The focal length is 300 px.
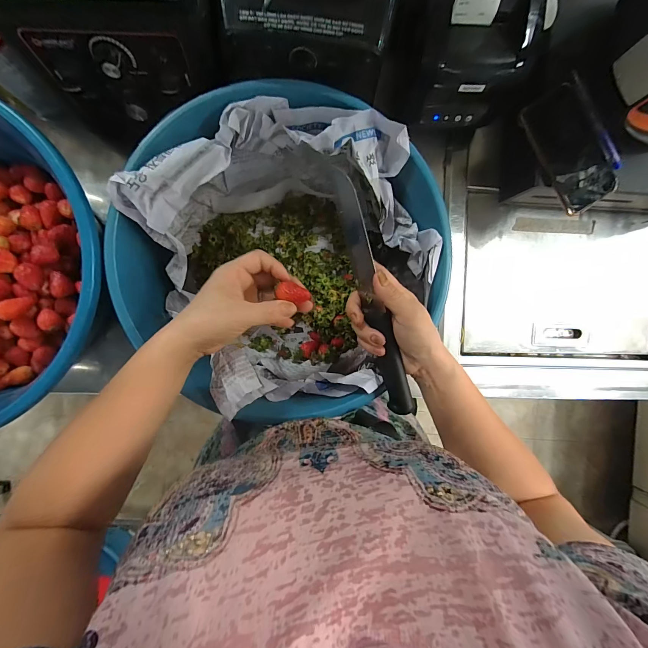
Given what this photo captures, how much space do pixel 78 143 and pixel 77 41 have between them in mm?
200

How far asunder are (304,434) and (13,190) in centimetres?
46.7

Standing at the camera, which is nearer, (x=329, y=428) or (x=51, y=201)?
(x=329, y=428)

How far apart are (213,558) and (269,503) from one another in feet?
0.122

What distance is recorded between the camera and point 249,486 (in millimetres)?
191

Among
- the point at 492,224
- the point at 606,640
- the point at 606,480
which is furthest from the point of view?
the point at 606,480

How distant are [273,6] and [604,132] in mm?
448

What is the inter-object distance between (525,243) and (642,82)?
226 mm

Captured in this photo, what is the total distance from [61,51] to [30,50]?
1.07 inches

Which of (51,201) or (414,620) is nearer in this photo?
(414,620)

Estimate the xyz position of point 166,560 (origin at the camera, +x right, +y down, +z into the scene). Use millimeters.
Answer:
(-82, 123, 158)

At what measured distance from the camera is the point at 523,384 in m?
0.899

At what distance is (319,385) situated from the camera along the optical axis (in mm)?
381

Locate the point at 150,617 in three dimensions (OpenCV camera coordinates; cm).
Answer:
(-8.1, 13.6, 14.1)

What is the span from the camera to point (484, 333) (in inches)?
20.68

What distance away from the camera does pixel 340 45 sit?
30.9 centimetres

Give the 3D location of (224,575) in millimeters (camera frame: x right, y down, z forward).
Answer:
(-50, 127, 154)

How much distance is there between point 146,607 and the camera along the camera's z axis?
14.4 cm

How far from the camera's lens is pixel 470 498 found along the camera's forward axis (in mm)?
184

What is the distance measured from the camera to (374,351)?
31.9cm

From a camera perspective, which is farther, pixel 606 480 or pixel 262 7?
pixel 606 480

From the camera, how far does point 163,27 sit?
0.293 meters

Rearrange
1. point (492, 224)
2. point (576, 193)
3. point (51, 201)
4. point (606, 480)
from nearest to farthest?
point (51, 201)
point (576, 193)
point (492, 224)
point (606, 480)
